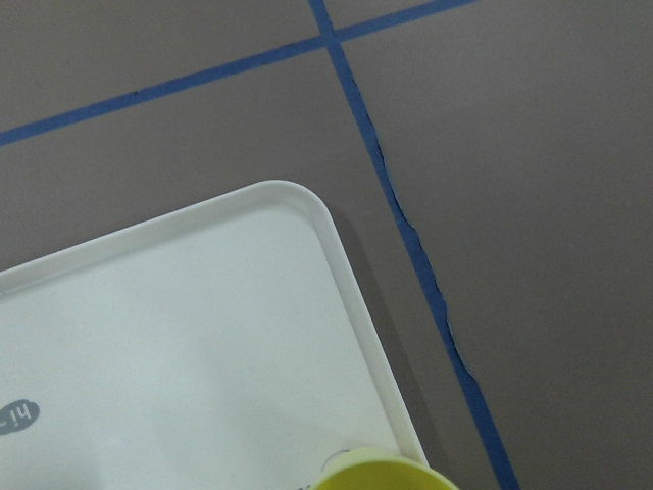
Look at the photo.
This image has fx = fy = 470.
What is the depth separation between pixel (540, 391) and pixel (142, 34), the farther of the two?
Options: 2.9 centimeters | 6.0 centimeters

6.0 centimeters

Quick one: depth of pixel (608, 278)?
Options: 43.7 centimeters | 68.7 centimeters | 27.8 centimeters | 107.9 centimeters

27.8 centimeters

Estimate, in the real 3D scene, the distance from pixel (605, 165) to pixel (242, 67).
Options: 12.4 centimeters | 24.1 centimeters

24.1 centimeters

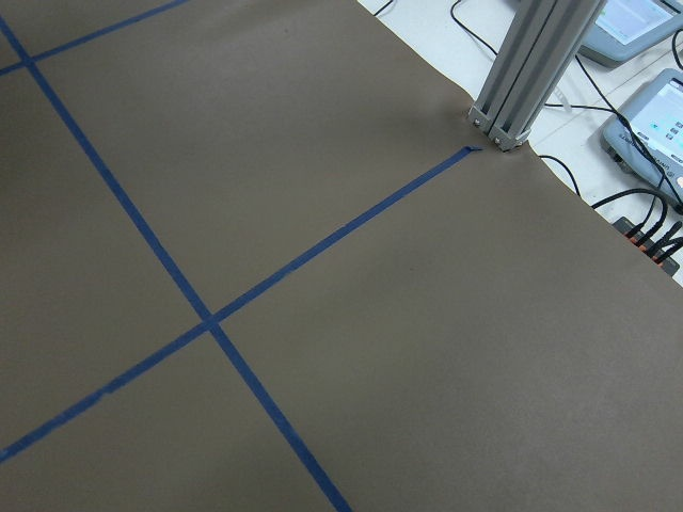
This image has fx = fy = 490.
What is the depth separation between pixel (147, 409) and pixel (475, 264), the farther of the two?
Options: 1.5 centimeters | 4.9 centimeters | 2.7 centimeters | 8.9 centimeters

8.9 centimeters

Quick one: depth of pixel (187, 337)?
Options: 44.1 centimeters | 72.6 centimeters

44.1 centimeters

Estimate, in the real 3D scene, the distance from pixel (475, 264) to pixel (549, 53).
Options: 89.5 centimeters | 20.9 centimeters | 10.1 centimeters | 43.2 centimeters

20.9 centimeters

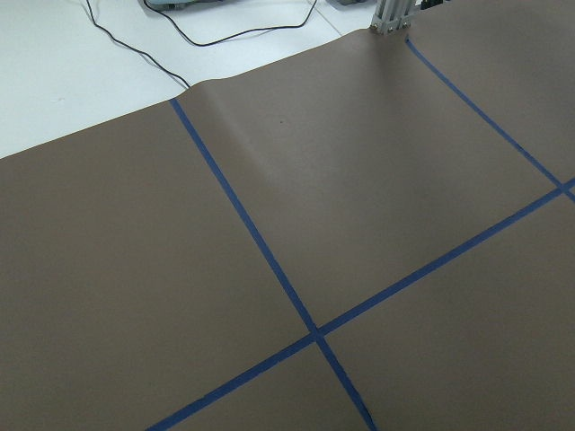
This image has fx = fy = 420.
What is the depth separation between pixel (90, 330) and pixel (375, 175), the farther of the two?
Options: 37.4 centimeters | 12.1 centimeters | 6.9 centimeters | 21.3 centimeters

12.1 centimeters

Quick one: depth of pixel (66, 264)?
Options: 47.8 centimeters | 23.3 centimeters | 98.2 centimeters

47.8 centimeters

Estimate, in the real 3D scene, the distance from pixel (66, 264) to pixel (71, 256).

1.1 centimeters

